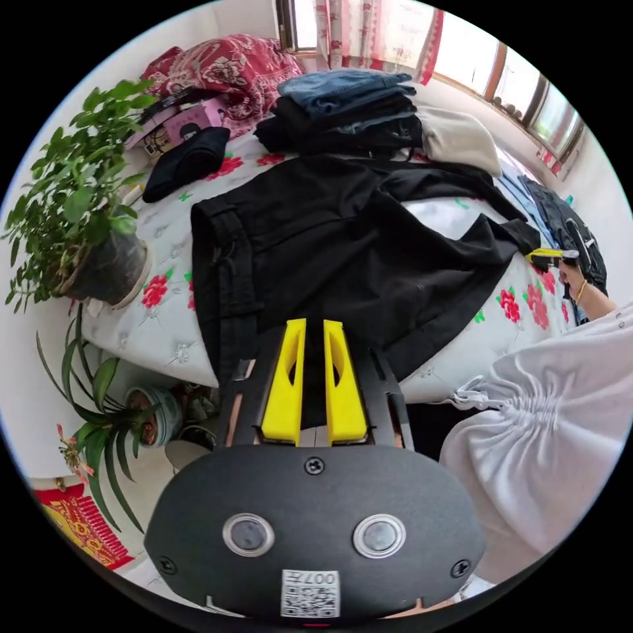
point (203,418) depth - 0.79 meters.
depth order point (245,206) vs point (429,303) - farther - Point (245,206).
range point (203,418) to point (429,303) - 1.09 meters.
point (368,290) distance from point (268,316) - 0.14 meters.
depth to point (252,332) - 0.24 meters.
